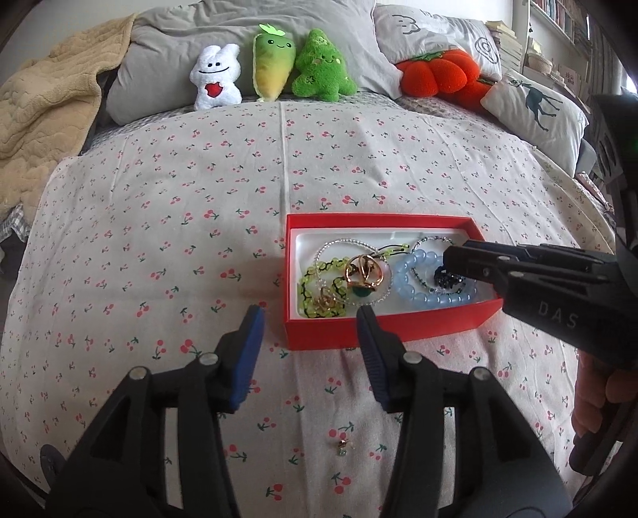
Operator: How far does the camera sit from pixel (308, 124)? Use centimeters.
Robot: Maybe 35.7 cm.
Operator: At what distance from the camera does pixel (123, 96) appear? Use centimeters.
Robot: 43.1 cm from the camera.
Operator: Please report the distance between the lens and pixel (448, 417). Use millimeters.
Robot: 131 mm or so.
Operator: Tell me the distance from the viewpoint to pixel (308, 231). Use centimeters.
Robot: Somewhere near 20.0 cm.
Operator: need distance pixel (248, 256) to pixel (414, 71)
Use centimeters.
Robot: Straight line: 77.8 cm.
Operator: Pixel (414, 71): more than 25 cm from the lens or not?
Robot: yes
